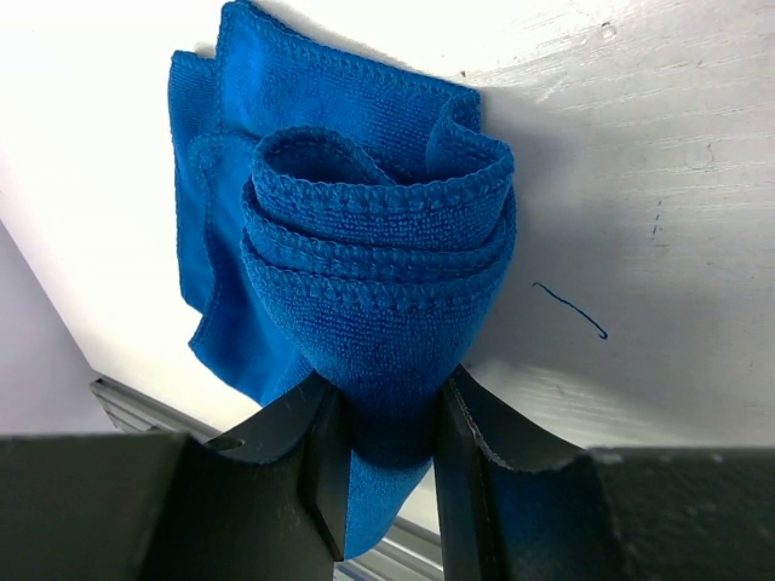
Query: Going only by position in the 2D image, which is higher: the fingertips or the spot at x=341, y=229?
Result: the spot at x=341, y=229
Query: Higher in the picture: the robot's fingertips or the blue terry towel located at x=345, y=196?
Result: the blue terry towel located at x=345, y=196
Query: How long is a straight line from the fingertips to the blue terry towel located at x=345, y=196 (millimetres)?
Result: 73 millimetres
